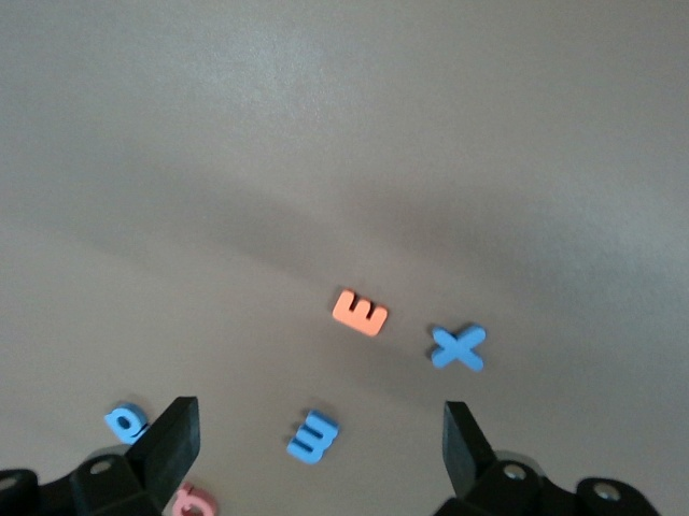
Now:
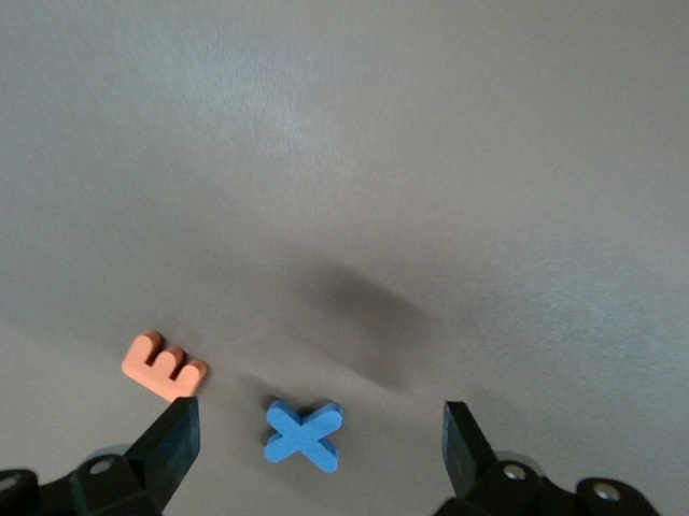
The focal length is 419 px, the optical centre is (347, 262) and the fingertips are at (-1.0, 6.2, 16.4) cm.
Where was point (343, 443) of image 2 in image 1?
[486, 349]
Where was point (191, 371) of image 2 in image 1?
[380, 312]
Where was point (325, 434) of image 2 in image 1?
[474, 345]
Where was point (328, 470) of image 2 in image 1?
[477, 369]
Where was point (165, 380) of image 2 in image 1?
[362, 319]
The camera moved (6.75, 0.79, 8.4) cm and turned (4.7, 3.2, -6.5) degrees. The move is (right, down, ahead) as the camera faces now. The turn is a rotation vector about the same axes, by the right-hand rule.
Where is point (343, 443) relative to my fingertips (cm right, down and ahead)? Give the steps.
In image 1: (486, 349)
Lens distortion: small
Corrected for the turn = (486, 349) rotated by (-4.7, -3.2, 6.5) degrees = (451, 398)
Parallax in x = 451 - 343 = 108 px
Pixels from centre = 451 - 347 = 104 px
Depth = (focal length × move right - pixels from centre × move ahead) / parallax = (419 × 6.75 - 104 × 8.4) / 108 = (2828.25 - 873.6) / 108 = 1954.65 / 108 = 18.1 cm
Right of the camera = (x - centre x) × depth / focal length = (343 - 347) × 18.1 / 419 = -0.2 cm
Down from the camera = (y - centre y) × depth / focal length = (443 - 262) × 18.1 / 419 = 7.8 cm
From the fingertips = (right, down, depth) - fingertips = (-0.2, 7.8, 18.1) - (-1.0, 6.2, 16.4) = (0.8, 1.6, 1.7) cm
Between the fingers? no
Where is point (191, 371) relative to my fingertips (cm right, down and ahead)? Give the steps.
In image 1: (380, 312)
Lens distortion: small
Corrected for the turn = (380, 312) rotated by (-4.7, -3.2, 6.5) degrees = (349, 349)
Parallax in x = 349 - 191 = 158 px
Pixels from centre = 349 - 347 = 2 px
Depth = (focal length × move right - pixels from centre × move ahead) / parallax = (419 × 6.75 - 2 × 8.4) / 158 = (2828.25 - 16.8) / 158 = 2811.45 / 158 = 17.8 cm
Right of the camera = (x - centre x) × depth / focal length = (191 - 347) × 17.8 / 419 = -6.6 cm
Down from the camera = (y - centre y) × depth / focal length = (371 - 262) × 17.8 / 419 = 4.6 cm
From the fingertips = (right, down, depth) - fingertips = (-6.6, 4.6, 17.8) - (-1.0, 6.2, 16.4) = (-5.6, -1.6, 1.4) cm
Between the fingers? no
